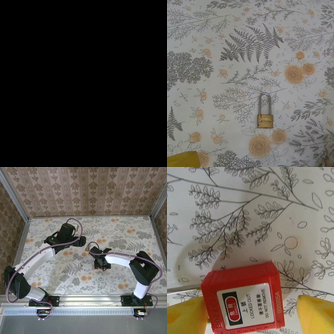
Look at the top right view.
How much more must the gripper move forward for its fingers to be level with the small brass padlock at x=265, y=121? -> 18.7 centimeters
